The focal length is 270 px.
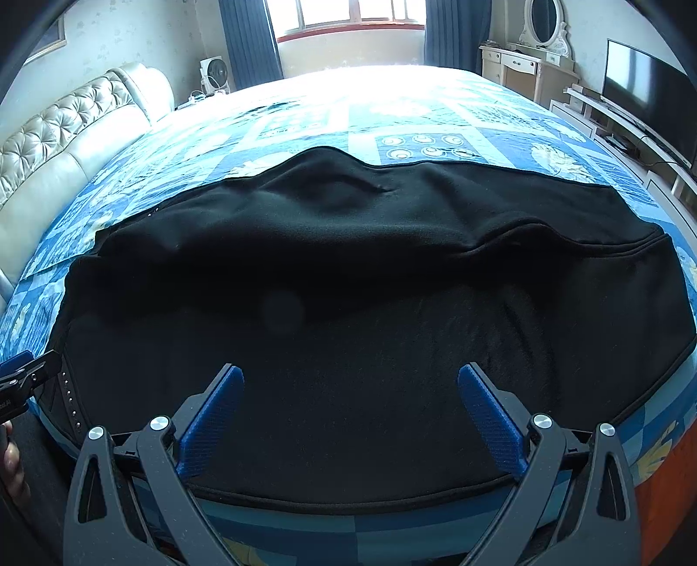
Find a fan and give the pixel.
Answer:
(213, 73)

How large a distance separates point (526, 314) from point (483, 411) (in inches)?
3.92

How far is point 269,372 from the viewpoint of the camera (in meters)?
0.149

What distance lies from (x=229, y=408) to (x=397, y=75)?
1159mm

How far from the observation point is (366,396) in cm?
13.6

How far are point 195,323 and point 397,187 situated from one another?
220mm

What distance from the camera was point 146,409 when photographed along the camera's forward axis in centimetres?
13.0

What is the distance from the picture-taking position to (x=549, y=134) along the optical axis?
377 mm

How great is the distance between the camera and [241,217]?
0.645ft

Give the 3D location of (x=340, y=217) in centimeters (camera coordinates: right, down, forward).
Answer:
(-1.0, -6.2, 21.5)

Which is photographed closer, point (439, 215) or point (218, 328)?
point (218, 328)

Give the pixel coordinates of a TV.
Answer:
(644, 91)

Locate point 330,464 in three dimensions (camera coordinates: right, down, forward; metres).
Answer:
(-0.011, 0.087, 0.114)

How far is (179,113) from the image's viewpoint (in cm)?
106.1

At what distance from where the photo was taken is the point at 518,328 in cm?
14.6

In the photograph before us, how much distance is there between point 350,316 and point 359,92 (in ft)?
2.359

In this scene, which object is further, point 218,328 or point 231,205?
point 231,205

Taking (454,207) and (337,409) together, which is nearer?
(337,409)

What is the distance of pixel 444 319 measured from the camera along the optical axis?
15.8 centimetres
